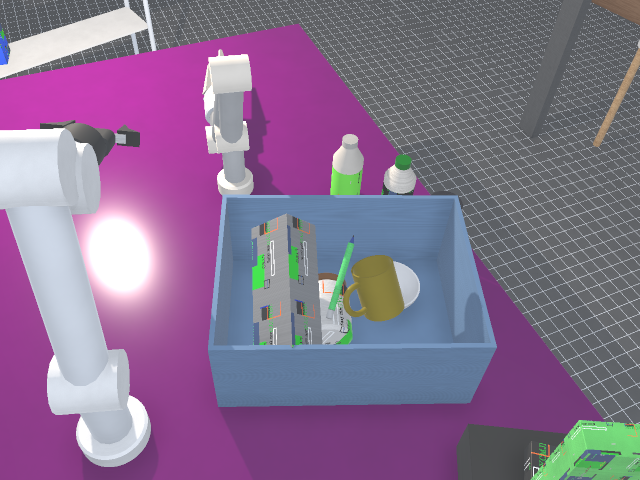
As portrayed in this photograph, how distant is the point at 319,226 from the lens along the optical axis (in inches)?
43.01

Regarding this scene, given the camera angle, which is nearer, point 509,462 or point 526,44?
point 509,462

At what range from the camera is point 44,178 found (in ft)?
1.928

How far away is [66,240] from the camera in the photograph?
656mm

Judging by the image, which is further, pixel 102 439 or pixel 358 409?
pixel 358 409

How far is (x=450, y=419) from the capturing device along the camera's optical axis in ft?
3.174

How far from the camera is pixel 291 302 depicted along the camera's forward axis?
87.0 cm

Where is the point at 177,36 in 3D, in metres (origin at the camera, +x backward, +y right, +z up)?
(-2.876, -0.665, 0.950)

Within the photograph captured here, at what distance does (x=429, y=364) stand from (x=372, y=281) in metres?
0.159

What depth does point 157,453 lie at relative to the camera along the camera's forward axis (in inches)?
35.96

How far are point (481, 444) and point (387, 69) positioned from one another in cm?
218.1

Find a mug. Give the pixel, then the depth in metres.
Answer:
(375, 289), 0.975 metres

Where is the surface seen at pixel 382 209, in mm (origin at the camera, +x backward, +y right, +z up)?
(-1066, 108, 53)

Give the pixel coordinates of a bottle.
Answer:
(347, 168)

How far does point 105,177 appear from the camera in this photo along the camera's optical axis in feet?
4.244

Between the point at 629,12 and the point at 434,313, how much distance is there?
2.766 m

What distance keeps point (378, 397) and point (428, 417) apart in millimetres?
86

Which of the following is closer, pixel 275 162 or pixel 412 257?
pixel 412 257

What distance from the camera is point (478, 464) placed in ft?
2.746
